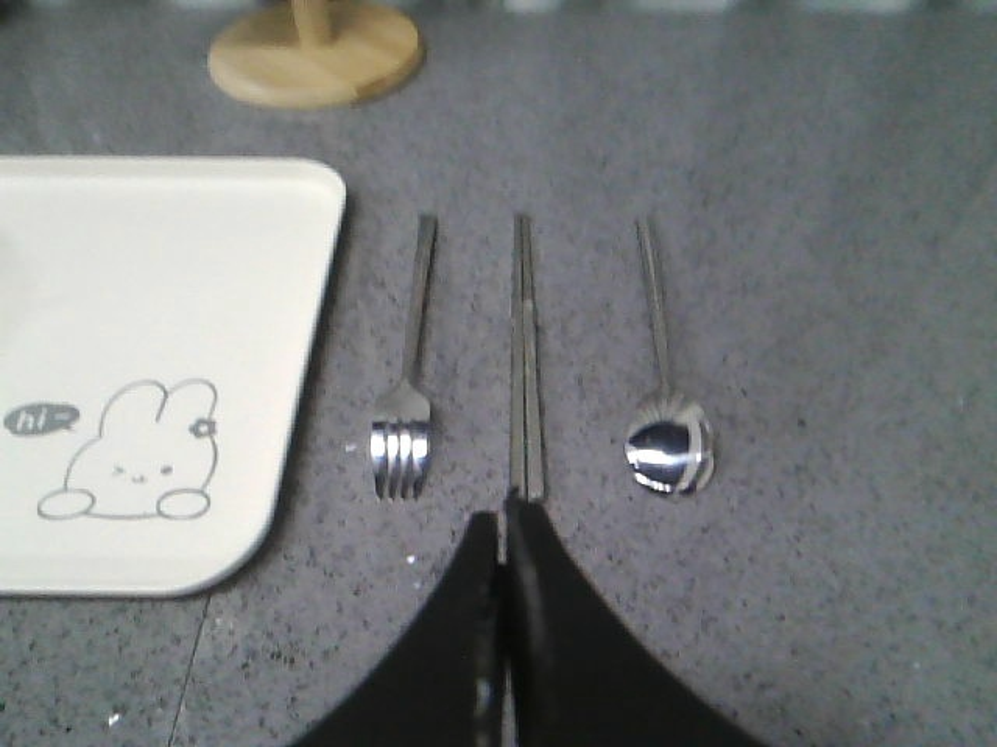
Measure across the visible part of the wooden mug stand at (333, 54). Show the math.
Actual size ≈ 14.4 cm
Edges: (209, 54), (422, 54)
Apparent size = 422 − 209 = 213 px
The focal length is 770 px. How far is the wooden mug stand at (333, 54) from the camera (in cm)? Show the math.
Depth = focal length × actual size / apparent size = 770 × 14.4 / 213 = 52.1 cm
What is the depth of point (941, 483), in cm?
31.7
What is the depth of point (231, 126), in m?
0.48
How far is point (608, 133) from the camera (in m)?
0.48
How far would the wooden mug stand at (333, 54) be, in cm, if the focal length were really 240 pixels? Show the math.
Depth = focal length × actual size / apparent size = 240 × 14.4 / 213 = 16.2 cm
